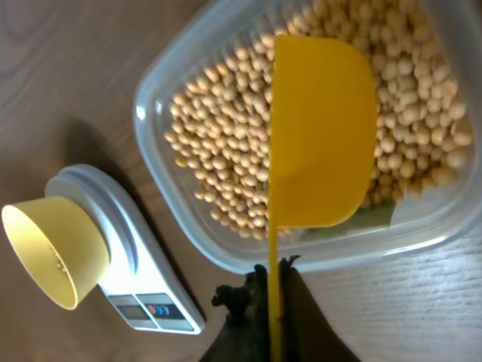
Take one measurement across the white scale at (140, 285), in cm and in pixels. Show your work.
True span ≈ 21.8 cm
Edges: (70, 166), (169, 332)
Span in pixels = sqrt((169 - 70)^2 + (332 - 166)^2) = 193 px
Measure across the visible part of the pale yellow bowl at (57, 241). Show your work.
True span ≈ 9.9 cm
Edges: (29, 201), (90, 290)
Span in pixels = sqrt((90 - 29)^2 + (290 - 201)^2) = 108 px
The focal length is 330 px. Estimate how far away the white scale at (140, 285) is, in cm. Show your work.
Depth = focal length * true span / span in pixels = 330 * 21.8 / 193 = 37.3 cm
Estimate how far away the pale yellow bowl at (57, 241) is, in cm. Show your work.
Depth = focal length * true span / span in pixels = 330 * 9.9 / 108 = 30.2 cm
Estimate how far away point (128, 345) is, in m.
0.511
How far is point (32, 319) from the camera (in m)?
0.780
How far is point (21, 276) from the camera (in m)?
0.685
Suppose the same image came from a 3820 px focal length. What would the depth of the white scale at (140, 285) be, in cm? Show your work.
Depth = focal length * true span / span in pixels = 3820 * 21.8 / 193 = 431.5 cm
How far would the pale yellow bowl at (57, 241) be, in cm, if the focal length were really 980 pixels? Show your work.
Depth = focal length * true span / span in pixels = 980 * 9.9 / 108 = 89.8 cm
